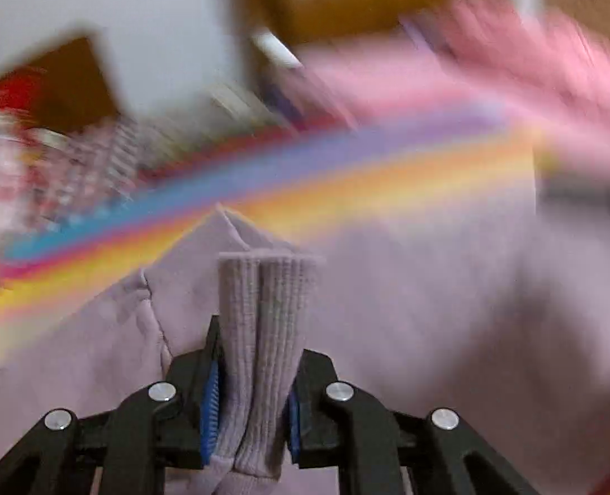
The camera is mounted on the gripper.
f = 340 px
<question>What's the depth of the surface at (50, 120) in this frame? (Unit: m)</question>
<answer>Depth: 1.10 m.</answer>
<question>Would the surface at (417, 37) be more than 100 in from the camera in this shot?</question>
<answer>No</answer>
